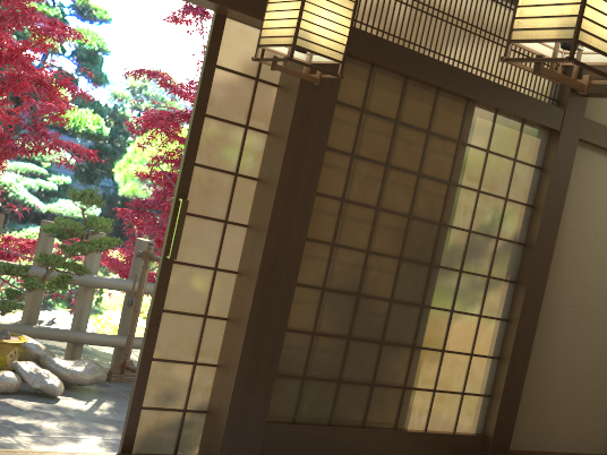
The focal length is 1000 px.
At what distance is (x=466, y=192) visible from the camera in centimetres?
603

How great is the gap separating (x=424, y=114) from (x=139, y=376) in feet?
7.15

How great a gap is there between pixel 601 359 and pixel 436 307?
5.62 feet

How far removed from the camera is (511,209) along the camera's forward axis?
20.6 ft

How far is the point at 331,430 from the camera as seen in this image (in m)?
5.59

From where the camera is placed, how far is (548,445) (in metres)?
6.80

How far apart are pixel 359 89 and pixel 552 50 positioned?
2.84 m

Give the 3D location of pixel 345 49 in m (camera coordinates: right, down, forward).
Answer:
(0.15, -0.61, 3.44)

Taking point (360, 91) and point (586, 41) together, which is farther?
point (360, 91)

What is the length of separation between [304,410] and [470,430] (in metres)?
1.37

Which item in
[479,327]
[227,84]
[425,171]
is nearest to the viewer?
[227,84]

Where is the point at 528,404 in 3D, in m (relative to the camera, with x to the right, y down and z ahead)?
(1.50, 1.18, 6.61)

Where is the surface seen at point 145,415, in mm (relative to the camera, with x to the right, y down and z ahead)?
(-795, 950, 5070)

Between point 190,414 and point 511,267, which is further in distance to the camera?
point 511,267

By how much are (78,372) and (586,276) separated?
3464 millimetres

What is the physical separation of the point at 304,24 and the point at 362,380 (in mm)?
2891

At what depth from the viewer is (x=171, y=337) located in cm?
510

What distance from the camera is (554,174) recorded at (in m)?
6.34

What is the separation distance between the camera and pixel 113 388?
7.03m

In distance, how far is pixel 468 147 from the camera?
236 inches

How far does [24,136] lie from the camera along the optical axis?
24.1 feet

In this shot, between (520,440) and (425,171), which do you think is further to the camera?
(520,440)

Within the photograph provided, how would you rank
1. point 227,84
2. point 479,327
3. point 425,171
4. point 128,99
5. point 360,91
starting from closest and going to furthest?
point 227,84, point 360,91, point 425,171, point 479,327, point 128,99
